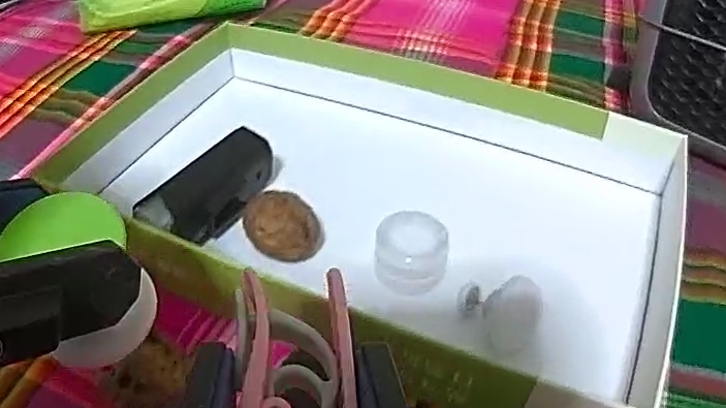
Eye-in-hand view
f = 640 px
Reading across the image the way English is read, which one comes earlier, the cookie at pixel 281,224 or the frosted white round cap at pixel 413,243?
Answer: the cookie
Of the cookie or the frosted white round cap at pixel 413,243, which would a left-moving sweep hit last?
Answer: the cookie
